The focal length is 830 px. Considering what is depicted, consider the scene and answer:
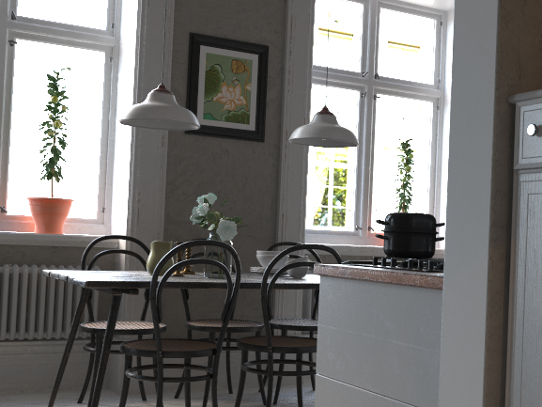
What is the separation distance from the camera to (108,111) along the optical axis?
17.6ft

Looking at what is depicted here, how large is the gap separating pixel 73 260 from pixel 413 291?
127 inches

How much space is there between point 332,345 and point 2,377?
2.87 metres

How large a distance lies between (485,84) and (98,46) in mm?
3806

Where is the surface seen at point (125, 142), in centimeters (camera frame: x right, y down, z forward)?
(-86, -36, 510)

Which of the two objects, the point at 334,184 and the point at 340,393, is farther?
the point at 334,184

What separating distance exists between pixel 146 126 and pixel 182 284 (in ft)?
3.12

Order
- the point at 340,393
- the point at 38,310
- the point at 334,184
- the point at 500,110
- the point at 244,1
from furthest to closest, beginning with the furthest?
the point at 334,184 → the point at 244,1 → the point at 38,310 → the point at 340,393 → the point at 500,110

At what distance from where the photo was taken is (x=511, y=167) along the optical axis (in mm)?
1907

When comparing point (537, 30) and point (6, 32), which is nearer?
point (537, 30)

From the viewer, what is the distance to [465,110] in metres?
1.99

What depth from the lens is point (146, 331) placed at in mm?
4325

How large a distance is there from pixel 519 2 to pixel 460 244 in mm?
594

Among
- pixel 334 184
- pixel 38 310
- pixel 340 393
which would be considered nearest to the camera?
pixel 340 393

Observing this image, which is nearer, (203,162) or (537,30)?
(537,30)

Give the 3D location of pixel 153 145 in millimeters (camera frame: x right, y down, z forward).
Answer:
(-683, -342, 5028)

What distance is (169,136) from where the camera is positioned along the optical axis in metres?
5.10

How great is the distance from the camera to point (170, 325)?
16.7 feet

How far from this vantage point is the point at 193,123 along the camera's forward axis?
4021mm

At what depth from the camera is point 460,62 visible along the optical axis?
2.02 meters

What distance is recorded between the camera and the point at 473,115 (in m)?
1.96

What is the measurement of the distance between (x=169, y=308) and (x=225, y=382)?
0.59m

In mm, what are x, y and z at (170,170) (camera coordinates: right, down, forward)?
(-594, -196, 5099)
